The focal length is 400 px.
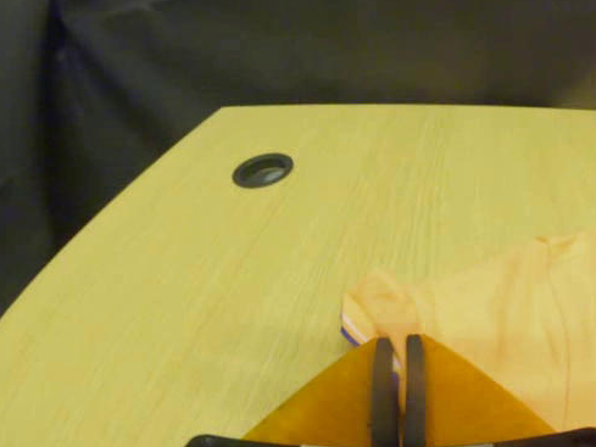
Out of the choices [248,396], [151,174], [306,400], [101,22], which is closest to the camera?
[306,400]

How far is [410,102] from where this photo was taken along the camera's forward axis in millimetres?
438

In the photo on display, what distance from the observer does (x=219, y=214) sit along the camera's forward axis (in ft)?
0.98

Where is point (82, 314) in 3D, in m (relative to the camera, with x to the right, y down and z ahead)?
(-0.154, 0.076, 0.237)

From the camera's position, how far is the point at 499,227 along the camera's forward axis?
0.732ft

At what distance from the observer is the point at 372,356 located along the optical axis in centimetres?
12.7

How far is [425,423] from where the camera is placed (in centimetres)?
8.5

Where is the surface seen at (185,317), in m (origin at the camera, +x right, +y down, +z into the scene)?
(-0.069, 0.064, 0.221)

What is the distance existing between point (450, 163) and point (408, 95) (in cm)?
18.7

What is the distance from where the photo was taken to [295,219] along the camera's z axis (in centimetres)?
27.6

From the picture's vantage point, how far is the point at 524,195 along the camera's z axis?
0.24 meters

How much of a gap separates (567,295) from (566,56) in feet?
1.05

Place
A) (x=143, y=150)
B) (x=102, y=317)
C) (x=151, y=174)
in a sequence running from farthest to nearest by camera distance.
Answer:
(x=143, y=150) → (x=151, y=174) → (x=102, y=317)

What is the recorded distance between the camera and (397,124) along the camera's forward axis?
0.36m

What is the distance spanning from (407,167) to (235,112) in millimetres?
262

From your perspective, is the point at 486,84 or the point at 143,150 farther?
the point at 143,150

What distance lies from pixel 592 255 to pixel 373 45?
36.1 cm

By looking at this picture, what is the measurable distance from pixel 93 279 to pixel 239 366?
0.489ft

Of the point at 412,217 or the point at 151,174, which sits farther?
the point at 151,174

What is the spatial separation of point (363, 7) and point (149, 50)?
37.0 centimetres

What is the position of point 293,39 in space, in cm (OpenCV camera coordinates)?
(-1.7, -26.3, 44.8)

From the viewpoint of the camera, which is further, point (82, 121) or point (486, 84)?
point (82, 121)

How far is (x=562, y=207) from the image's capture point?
0.22 meters
